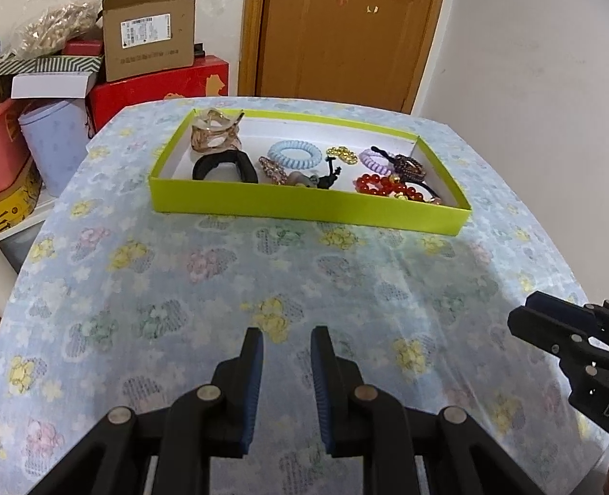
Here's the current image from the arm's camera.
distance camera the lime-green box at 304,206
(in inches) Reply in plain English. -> About 8.9 inches from the camera.
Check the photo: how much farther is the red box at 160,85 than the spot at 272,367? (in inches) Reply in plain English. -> I'd say 19.0 inches.
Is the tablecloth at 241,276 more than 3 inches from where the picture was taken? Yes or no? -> Yes
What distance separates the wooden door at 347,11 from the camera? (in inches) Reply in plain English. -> Estimated at 32.6 inches.
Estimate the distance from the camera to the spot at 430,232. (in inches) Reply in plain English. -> I'd estimate 10.0 inches.
